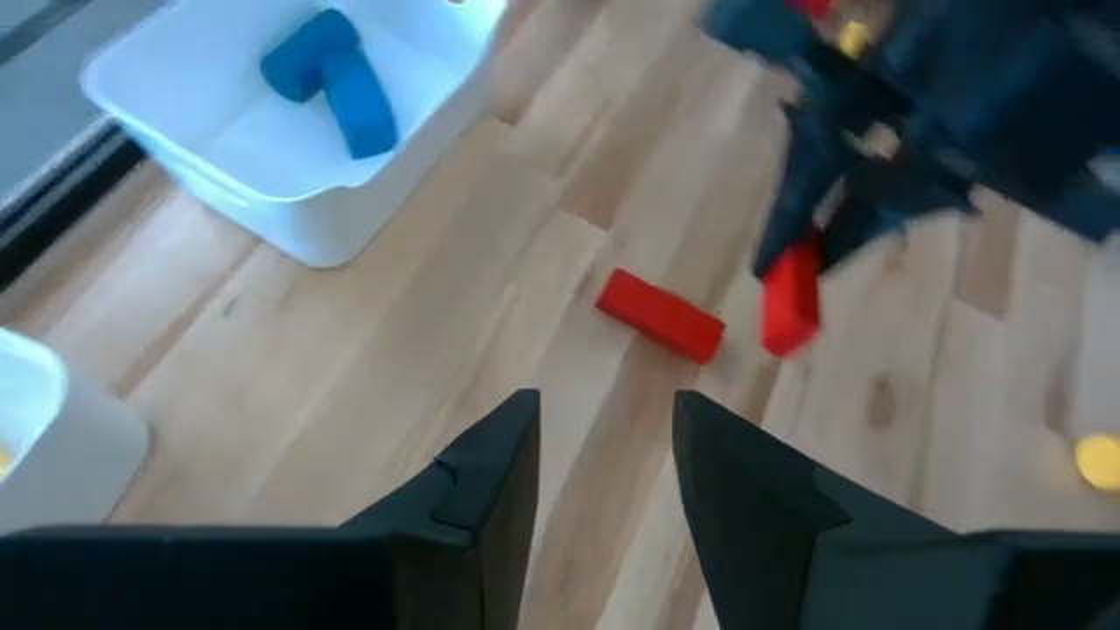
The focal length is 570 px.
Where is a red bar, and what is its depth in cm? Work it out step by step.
Location: (636, 303)
Edge pixels: (605, 286), (718, 346)
Size in pixels = √((718 - 605)² + (346 - 286)²) = 128 px
Physical size ≈ 7.4 cm
Distance = focal length · physical size / size in pixels = 570 · 7.4 / 128 = 33.0 cm
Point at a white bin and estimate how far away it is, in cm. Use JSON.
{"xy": [251, 147], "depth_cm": 35.8}
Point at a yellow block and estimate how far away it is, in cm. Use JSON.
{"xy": [1091, 457], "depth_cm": 32.8}
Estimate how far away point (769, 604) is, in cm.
7.0
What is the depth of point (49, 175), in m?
0.320
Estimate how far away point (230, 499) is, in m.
0.279
